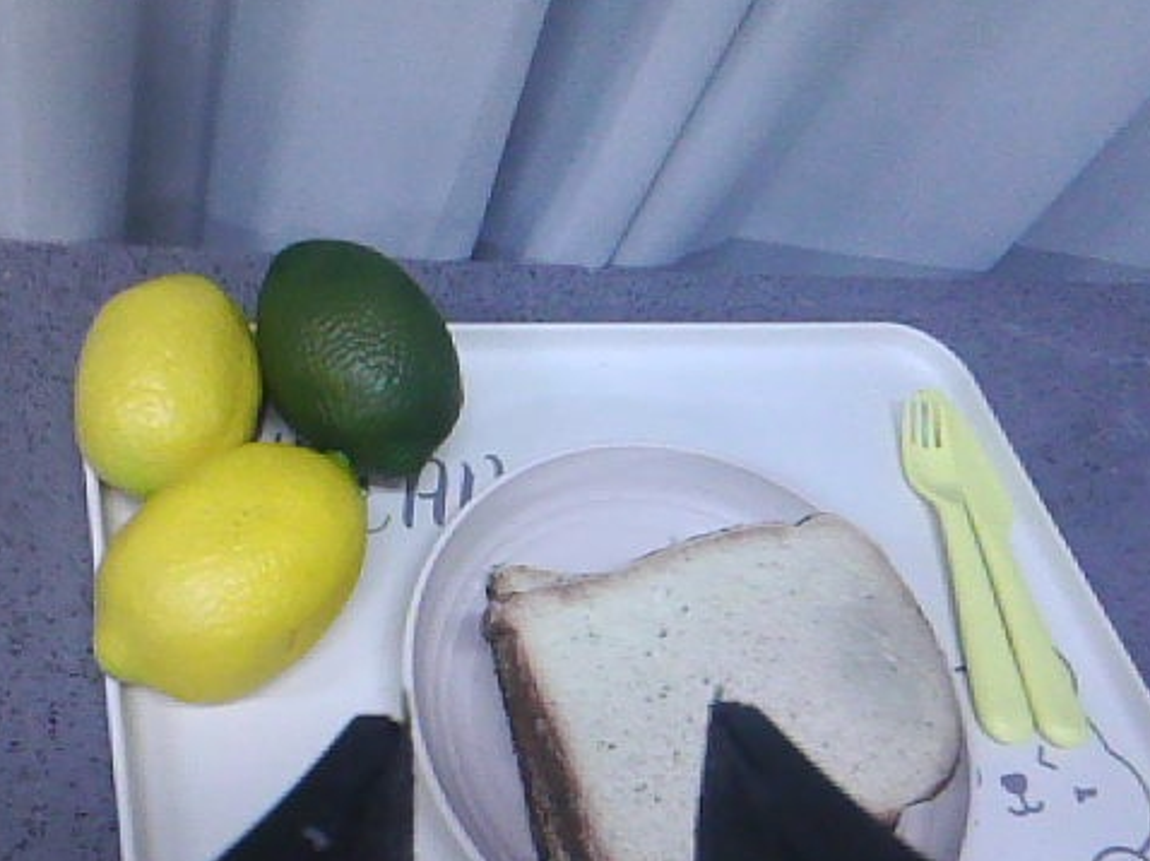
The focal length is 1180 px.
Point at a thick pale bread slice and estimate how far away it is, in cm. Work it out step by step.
Pixel: (787, 621)
Edge pixels: (526, 778), (950, 680)
Apparent size = sqrt((950 - 526)**2 + (778 - 680)**2) = 435 px
Actual size ~ 14.1 cm
Depth = focal length * actual size / apparent size = 1180 * 14.1 / 435 = 38.2 cm
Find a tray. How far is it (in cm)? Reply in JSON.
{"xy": [1098, 833], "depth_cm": 44.0}
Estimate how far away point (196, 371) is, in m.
0.351
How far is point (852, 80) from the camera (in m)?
0.507
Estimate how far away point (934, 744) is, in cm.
37.1
